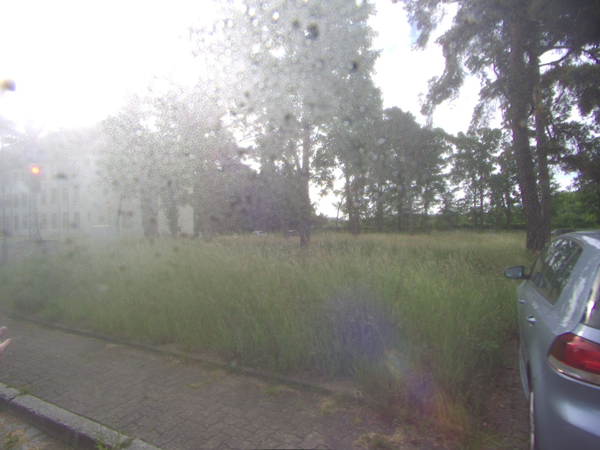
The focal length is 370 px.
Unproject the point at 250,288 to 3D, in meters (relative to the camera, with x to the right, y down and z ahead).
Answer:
(-0.64, 0.79, 4.73)

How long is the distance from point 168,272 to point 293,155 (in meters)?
17.6

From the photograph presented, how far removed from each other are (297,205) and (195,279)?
17587 millimetres

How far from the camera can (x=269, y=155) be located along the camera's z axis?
19.9 metres

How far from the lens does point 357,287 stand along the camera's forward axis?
470 centimetres

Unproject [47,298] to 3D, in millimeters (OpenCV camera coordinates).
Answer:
(-4376, 1219, 6207)

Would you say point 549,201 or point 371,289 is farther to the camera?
point 549,201

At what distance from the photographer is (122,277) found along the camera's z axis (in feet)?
19.2

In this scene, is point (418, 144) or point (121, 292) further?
point (418, 144)

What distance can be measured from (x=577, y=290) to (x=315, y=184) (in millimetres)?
21320

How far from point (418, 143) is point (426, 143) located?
27 cm

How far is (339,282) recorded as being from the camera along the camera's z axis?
520 cm

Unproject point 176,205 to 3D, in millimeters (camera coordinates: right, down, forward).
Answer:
(-9327, -1400, 27408)

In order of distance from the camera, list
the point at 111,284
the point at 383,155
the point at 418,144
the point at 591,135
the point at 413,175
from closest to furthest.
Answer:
1. the point at 111,284
2. the point at 418,144
3. the point at 591,135
4. the point at 413,175
5. the point at 383,155

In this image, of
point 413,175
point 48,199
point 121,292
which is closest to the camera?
point 121,292

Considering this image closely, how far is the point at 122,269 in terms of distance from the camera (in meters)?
6.73

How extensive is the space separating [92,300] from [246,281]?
8.75 feet

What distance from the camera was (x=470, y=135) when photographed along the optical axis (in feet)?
21.2

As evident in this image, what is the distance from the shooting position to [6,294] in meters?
6.78

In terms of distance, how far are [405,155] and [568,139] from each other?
4065 cm

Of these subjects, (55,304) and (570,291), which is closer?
(570,291)

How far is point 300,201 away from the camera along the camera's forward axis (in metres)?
22.8

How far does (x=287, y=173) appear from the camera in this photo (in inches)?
801
